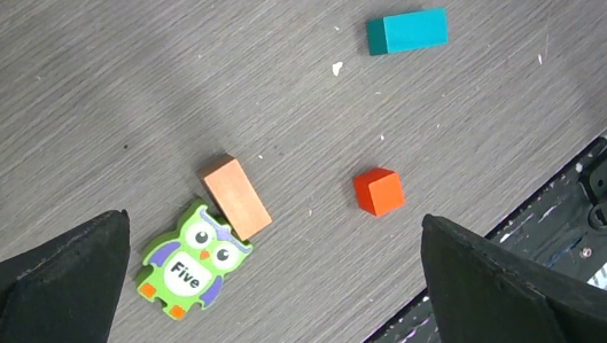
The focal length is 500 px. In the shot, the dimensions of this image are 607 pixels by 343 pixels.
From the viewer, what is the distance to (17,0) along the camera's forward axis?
0.274 m

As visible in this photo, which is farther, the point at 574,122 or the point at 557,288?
the point at 574,122

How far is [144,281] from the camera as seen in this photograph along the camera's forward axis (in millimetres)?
308

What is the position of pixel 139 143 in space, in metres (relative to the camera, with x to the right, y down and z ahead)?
(-0.105, -0.018, 0.311)

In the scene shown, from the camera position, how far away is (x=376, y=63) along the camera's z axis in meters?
0.363

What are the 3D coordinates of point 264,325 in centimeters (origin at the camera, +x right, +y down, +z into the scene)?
(-2.9, 11.3, 36.4)

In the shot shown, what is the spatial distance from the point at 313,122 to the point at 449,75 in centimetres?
11.8

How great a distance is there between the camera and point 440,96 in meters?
0.387

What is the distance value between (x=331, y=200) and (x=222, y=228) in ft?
0.289

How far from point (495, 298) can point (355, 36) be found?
0.922 feet

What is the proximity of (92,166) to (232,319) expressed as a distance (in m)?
0.144

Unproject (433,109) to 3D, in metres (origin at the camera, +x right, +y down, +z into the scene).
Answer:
(0.100, -0.048, 0.387)

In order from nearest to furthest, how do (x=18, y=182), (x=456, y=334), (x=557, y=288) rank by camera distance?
(x=557, y=288) < (x=456, y=334) < (x=18, y=182)

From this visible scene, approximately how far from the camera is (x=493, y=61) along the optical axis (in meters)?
0.400

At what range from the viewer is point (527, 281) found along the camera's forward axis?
0.302ft

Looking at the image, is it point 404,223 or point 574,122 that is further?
point 574,122

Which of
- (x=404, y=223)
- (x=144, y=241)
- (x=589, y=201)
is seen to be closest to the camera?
(x=144, y=241)

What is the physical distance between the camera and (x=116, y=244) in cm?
13.6

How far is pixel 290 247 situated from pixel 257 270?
0.029 m

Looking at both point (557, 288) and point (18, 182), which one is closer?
point (557, 288)

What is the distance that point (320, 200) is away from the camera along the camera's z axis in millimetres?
364

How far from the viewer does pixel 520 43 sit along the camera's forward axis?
407mm

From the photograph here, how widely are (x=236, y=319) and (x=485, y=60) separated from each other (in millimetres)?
277
